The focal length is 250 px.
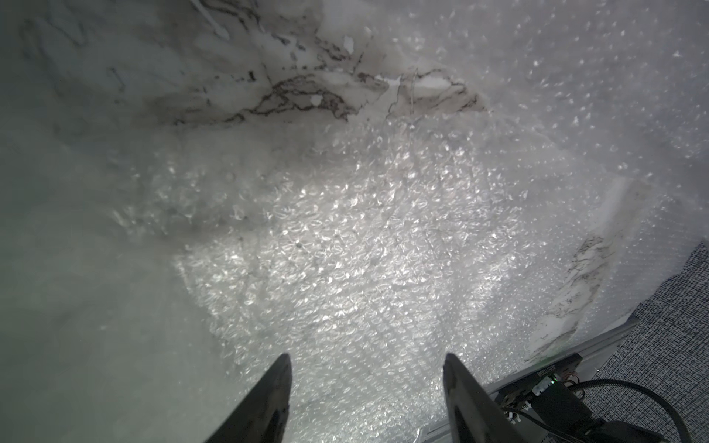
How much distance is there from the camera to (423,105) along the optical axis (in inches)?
4.83

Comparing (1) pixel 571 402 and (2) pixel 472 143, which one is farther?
(1) pixel 571 402

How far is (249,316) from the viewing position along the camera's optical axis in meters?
0.139

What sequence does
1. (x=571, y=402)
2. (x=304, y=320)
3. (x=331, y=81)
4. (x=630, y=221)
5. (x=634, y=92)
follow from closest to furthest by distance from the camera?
(x=331, y=81) < (x=304, y=320) < (x=634, y=92) < (x=630, y=221) < (x=571, y=402)

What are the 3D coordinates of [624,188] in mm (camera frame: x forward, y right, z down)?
(238, 252, -35)

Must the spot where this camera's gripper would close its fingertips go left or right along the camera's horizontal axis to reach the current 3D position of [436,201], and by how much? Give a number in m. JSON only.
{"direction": "right", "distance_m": 0.046}

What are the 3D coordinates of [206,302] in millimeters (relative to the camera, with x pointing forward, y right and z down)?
(125, -78, 36)

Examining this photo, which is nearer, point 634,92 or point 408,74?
point 408,74

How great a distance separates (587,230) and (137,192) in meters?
0.347

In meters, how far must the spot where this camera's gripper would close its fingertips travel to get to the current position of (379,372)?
0.142

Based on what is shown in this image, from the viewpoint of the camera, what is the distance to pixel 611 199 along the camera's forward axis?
0.779ft

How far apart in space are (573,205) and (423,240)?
0.155m

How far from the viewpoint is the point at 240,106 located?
9.4cm

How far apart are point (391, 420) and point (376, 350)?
0.410 feet

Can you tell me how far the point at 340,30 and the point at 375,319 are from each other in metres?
0.161

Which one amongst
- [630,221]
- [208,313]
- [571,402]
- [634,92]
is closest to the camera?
[208,313]

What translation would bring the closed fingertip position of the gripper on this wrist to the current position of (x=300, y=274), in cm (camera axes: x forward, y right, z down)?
(4.3, -3.5, -2.5)

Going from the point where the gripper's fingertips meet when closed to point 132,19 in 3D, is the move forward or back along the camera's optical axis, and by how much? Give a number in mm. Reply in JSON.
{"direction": "back", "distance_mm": 21}

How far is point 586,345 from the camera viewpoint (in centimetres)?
45.2

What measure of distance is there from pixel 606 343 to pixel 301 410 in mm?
619

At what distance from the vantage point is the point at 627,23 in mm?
148

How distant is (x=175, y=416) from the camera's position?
0.150m

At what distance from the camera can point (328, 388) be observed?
19.9 centimetres

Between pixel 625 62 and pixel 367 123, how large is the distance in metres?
0.185

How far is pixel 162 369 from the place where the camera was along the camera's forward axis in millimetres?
132

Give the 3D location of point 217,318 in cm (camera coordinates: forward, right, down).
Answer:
(13.1, -7.7, 4.6)

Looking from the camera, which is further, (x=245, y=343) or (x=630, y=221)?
(x=630, y=221)
